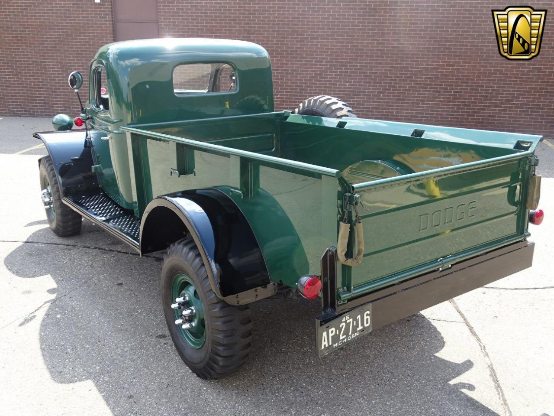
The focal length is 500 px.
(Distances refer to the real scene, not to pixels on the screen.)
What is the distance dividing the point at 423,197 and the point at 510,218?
2.65ft

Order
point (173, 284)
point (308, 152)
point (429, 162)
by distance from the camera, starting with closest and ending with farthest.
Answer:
point (173, 284) < point (429, 162) < point (308, 152)

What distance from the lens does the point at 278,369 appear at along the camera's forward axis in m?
3.05

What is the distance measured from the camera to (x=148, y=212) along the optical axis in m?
3.12

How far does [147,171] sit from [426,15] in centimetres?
894

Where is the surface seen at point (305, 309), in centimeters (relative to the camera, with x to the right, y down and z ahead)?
(22, 77, 379)

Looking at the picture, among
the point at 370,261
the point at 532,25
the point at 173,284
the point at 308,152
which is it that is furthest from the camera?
the point at 532,25

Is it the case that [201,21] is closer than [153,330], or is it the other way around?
[153,330]

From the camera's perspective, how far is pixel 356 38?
36.1ft

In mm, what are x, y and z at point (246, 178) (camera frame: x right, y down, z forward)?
(-163, -158, 2701)

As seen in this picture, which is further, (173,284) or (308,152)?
(308,152)

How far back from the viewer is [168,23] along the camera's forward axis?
11500mm

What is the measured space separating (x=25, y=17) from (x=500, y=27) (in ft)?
35.8

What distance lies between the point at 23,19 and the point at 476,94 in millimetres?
10766

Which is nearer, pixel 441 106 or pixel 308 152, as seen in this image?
pixel 308 152

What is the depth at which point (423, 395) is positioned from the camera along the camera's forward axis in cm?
281

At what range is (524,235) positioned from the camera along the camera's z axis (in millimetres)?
3039

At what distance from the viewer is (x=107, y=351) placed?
323cm

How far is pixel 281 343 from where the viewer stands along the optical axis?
332 centimetres

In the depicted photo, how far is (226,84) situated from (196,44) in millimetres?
497

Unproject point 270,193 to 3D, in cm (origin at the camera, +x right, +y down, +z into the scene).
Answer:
(-3, -8, 257)

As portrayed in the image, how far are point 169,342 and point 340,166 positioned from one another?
1985mm

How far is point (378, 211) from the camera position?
7.63 ft
